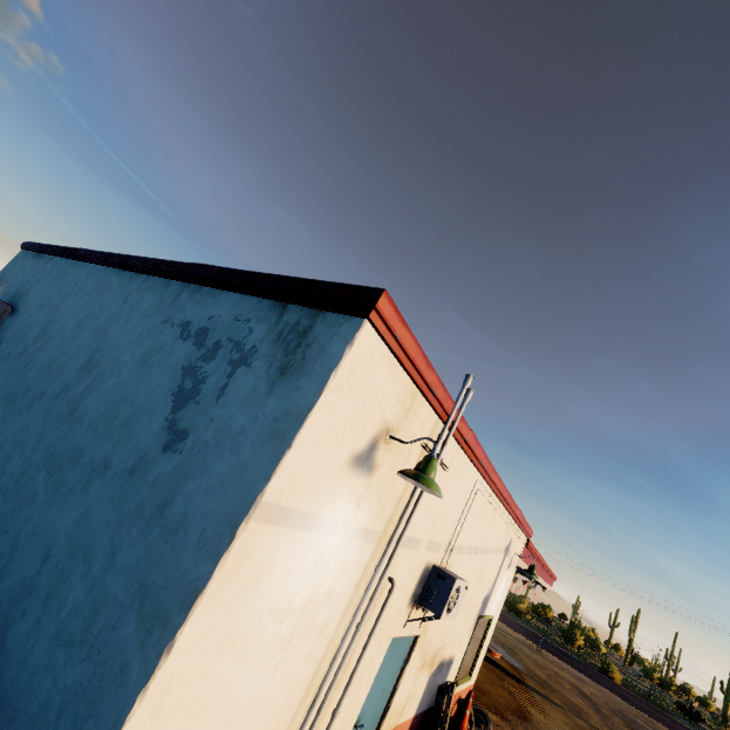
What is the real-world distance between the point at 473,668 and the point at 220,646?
381 inches

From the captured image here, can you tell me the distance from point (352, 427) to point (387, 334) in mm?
853

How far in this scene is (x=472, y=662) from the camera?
952cm

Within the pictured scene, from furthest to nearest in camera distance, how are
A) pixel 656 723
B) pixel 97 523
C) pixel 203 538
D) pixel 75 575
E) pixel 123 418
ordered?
pixel 656 723 → pixel 123 418 → pixel 97 523 → pixel 75 575 → pixel 203 538

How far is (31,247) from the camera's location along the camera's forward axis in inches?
412

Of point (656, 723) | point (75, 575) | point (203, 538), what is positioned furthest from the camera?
point (656, 723)

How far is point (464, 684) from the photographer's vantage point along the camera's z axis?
915 centimetres

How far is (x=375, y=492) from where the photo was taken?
3.79 meters

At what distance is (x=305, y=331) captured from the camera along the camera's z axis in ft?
10.9

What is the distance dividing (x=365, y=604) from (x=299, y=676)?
2.77 feet

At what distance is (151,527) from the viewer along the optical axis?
9.59 ft

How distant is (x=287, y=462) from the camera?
2731mm

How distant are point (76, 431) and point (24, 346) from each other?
3.74 meters

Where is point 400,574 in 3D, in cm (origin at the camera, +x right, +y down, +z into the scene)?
(44, 265, 471)

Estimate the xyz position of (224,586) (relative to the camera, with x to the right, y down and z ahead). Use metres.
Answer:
(-0.95, 1.51, 2.54)

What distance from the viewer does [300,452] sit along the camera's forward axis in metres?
2.81

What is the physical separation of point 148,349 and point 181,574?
280cm

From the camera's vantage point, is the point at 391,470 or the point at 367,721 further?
the point at 367,721

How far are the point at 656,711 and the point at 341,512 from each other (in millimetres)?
38055

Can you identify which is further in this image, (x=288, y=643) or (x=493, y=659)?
(x=493, y=659)

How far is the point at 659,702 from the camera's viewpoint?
30571 mm

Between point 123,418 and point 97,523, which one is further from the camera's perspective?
point 123,418

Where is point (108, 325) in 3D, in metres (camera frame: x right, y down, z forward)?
(-3.67, -0.56, 5.37)
